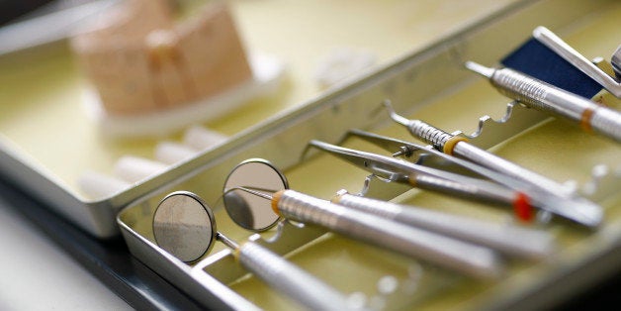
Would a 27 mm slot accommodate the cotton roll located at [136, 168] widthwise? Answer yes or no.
yes
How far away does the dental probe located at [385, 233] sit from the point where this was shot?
424 mm
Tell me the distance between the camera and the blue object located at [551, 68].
524 mm
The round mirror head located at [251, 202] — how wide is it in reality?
24 mm
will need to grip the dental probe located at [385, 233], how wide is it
9 mm
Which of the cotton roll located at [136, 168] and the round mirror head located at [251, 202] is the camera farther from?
the cotton roll
